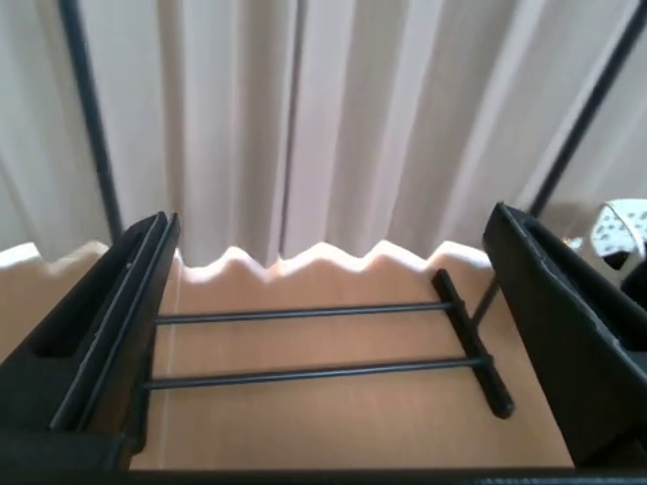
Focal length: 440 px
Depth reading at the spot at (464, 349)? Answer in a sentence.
The depth at the spot at (464, 349) is 106.5 cm.
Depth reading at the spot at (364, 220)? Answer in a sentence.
The depth at the spot at (364, 220) is 113.3 cm.
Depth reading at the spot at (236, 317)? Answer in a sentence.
The depth at the spot at (236, 317) is 104.2 cm.
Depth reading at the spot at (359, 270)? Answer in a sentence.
The depth at the spot at (359, 270) is 123.5 cm.
